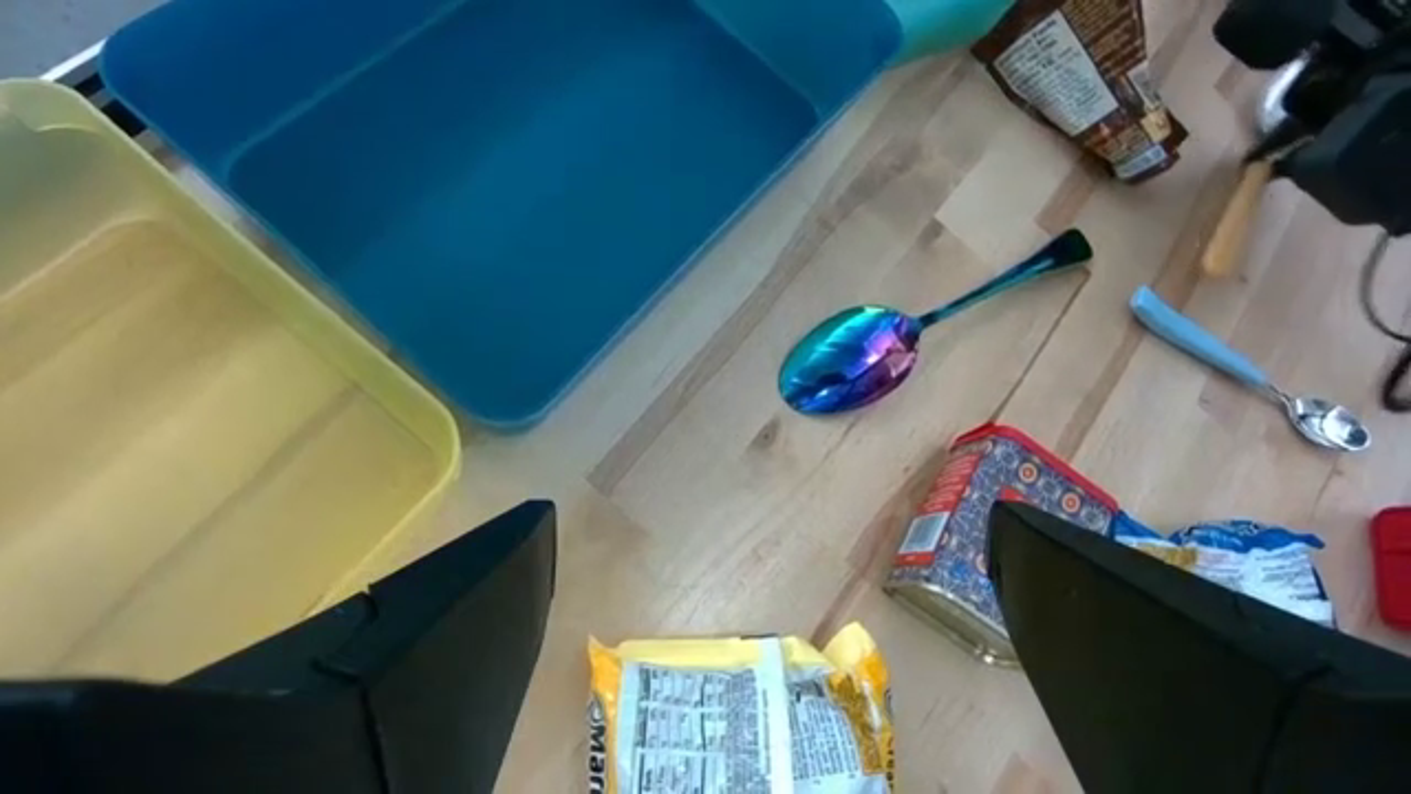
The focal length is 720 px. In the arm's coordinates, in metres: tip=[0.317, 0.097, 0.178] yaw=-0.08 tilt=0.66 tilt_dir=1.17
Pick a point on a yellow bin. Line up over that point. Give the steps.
Yellow bin: at (232, 453)
Spot straight below the gripper: (626, 576)
Offset right in the image ≈ -0.149 m
Offset up in the image ≈ 0.043 m
Image right, in the arm's axes = (cos(yaw), sin(yaw)) = (cos(-0.08), sin(-0.08)) = (0.997, -0.080)
Image up, in the arm's axes = (-sin(yaw), cos(yaw)) = (0.080, 0.997)
Move = offset right × image right + offset up × image up = -0.149 × (0.997, -0.080) + 0.043 × (0.080, 0.997) = (-0.145, 0.055) m
Goal = tip + move = (0.317, 0.097) + (-0.145, 0.055) = (0.172, 0.152) m
Length of the move = √((-0.145)² + 0.055²) = 0.155 m
Already lined up (within 0.02 m)? 0.155 ≥ 0.02, so no
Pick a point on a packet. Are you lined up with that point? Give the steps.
Packet: at (737, 715)
Spot straight below the gripper: (626, 576)
Offset right in the image ≈ 0.037 m
Offset up in the image ≈ -0.049 m
Image right, in the arm's axes = (cos(yaw), sin(yaw)) = (cos(-0.08), sin(-0.08)) = (0.997, -0.080)
Image up, in the arm's axes = (-sin(yaw), cos(yaw)) = (0.080, 0.997)
Move = offset right × image right + offset up × image up = 0.037 × (0.997, -0.080) + (-0.049) × (0.080, 0.997) = (0.033, -0.052) m
Goal = tip + move = (0.317, 0.097) + (0.033, -0.052) = (0.350, 0.045) m
Length of the move = √(0.033² + (-0.052)²) = 0.062 m
Lined up (within 0.02 m)? 0.062 ≥ 0.02, so no
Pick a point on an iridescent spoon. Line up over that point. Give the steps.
Iridescent spoon: at (849, 362)
Spot straight below the gripper: (626, 576)
Offset right in the image ≈ 0.095 m
Offset up in the image ≈ 0.093 m
Image right, in the arm's axes = (cos(yaw), sin(yaw)) = (cos(-0.08), sin(-0.08)) = (0.997, -0.080)
Image up, in the arm's axes = (-sin(yaw), cos(yaw)) = (0.080, 0.997)
Move = offset right × image right + offset up × image up = 0.095 × (0.997, -0.080) + 0.093 × (0.080, 0.997) = (0.102, 0.085) m
Goal = tip + move = (0.317, 0.097) + (0.102, 0.085) = (0.419, 0.182) m
Length of the move = √(0.102² + 0.085²) = 0.133 m
Already lined up (within 0.02 m)? 0.133 ≥ 0.02, so no
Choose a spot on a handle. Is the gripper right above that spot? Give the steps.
Handle: at (1173, 327)
Spot straight below the gripper: (626, 576)
Offset right in the image ≈ 0.289 m
Offset up in the image ≈ 0.132 m
Image right, in the arm's axes = (cos(yaw), sin(yaw)) = (cos(-0.08), sin(-0.08)) = (0.997, -0.080)
Image up, in the arm's axes = (-sin(yaw), cos(yaw)) = (0.080, 0.997)
Move = offset right × image right + offset up × image up = 0.289 × (0.997, -0.080) + 0.132 × (0.080, 0.997) = (0.299, 0.108) m
Goal = tip + move = (0.317, 0.097) + (0.299, 0.108) = (0.616, 0.205) m
Length of the move = √(0.299² + 0.108²) = 0.318 m
Lined up (within 0.02 m)? 0.318 ≥ 0.02, so no
